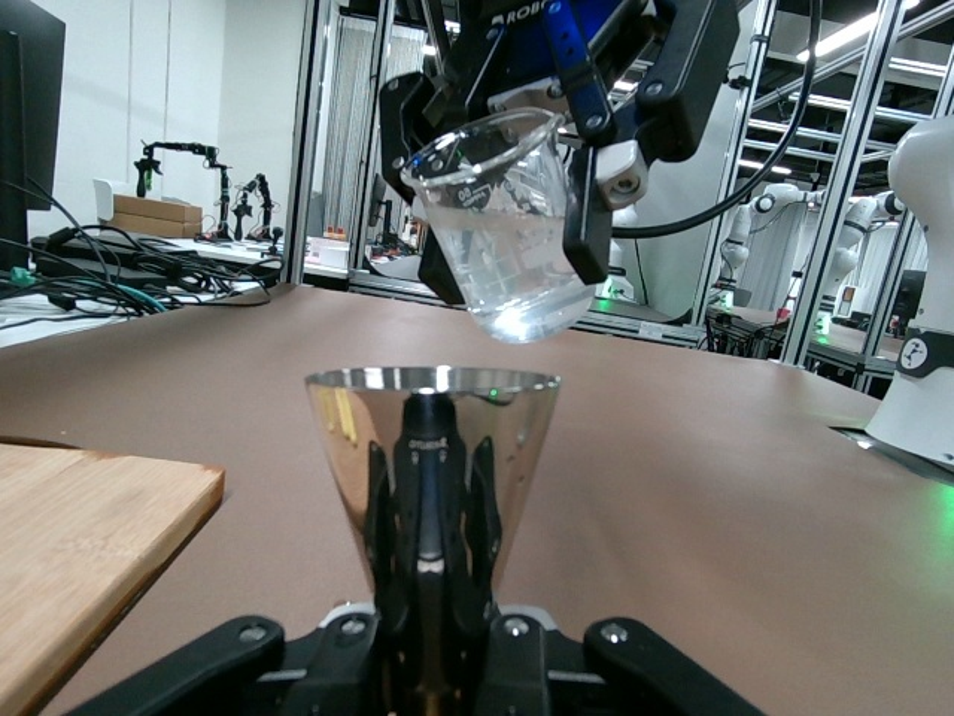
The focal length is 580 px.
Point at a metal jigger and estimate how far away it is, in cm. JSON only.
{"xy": [433, 448], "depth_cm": 10.4}
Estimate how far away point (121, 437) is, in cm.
38.8
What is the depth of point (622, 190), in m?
0.23
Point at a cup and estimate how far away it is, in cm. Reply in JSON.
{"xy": [488, 179], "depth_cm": 22.2}
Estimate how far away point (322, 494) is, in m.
0.36
